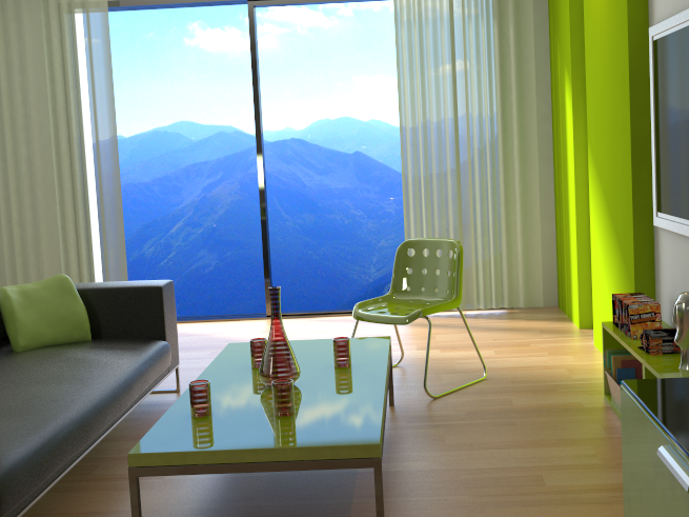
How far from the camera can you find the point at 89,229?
7.16m

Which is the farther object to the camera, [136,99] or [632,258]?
[136,99]

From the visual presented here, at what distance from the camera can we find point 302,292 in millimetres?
13501

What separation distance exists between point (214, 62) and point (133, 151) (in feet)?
5.47

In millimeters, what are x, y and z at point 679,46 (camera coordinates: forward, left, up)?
(3840, -1405, 888)

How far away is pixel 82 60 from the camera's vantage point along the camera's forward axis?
23.0 ft

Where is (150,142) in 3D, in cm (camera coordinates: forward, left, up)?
(1297, 267, 160)

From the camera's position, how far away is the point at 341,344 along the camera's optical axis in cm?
401

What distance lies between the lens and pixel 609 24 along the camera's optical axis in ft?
15.8

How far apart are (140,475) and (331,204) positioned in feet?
34.2

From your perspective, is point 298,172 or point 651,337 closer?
point 651,337

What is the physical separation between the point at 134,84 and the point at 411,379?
887cm

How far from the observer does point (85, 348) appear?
461 cm

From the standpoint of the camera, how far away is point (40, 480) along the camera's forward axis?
10.5 ft

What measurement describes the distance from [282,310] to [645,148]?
30.9 feet

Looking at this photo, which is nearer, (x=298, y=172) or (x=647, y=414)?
(x=647, y=414)

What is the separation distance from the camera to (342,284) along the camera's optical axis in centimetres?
1348

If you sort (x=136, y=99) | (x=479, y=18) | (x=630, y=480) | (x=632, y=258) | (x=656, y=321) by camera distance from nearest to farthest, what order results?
(x=630, y=480) → (x=656, y=321) → (x=632, y=258) → (x=479, y=18) → (x=136, y=99)

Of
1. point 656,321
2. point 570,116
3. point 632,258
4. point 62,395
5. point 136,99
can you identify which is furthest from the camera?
point 136,99

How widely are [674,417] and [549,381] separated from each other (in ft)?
8.76

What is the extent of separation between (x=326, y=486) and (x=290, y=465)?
2.11 feet

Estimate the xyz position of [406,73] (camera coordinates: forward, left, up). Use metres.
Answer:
(6.83, -0.46, 1.37)

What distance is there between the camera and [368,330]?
6.60 metres
